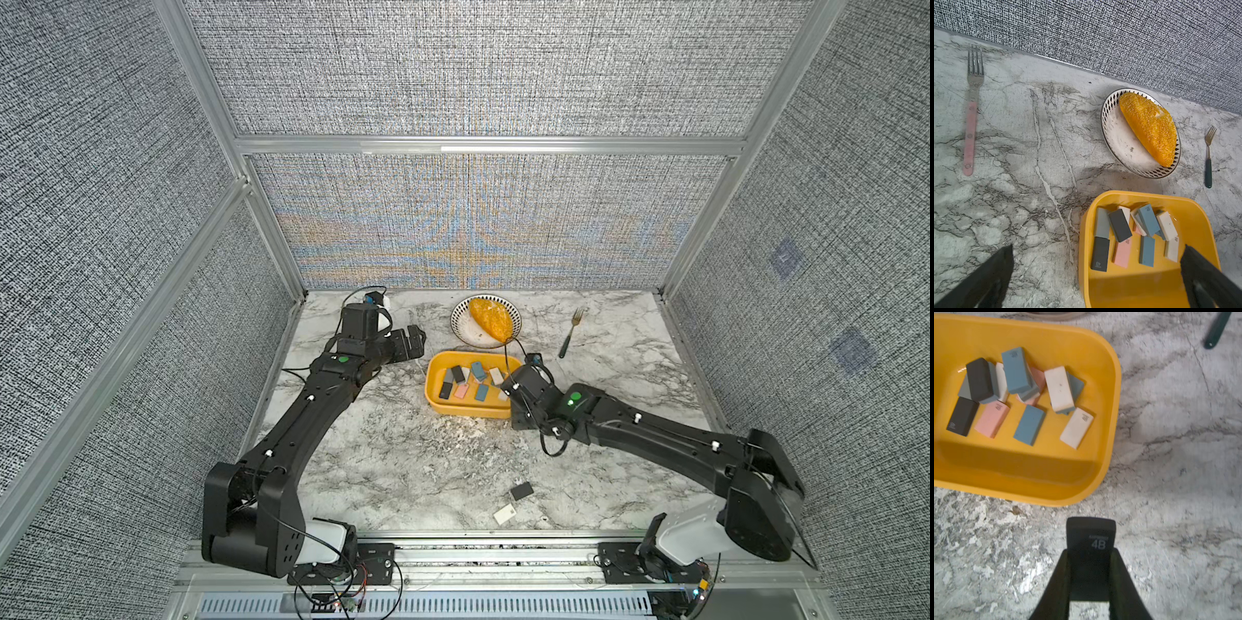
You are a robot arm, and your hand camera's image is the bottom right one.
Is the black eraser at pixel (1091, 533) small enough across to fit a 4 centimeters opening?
yep
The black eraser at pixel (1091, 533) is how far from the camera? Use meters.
About 0.082 meters from the camera.
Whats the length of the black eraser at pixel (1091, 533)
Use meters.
I'd put the black eraser at pixel (1091, 533) at 0.044 meters.
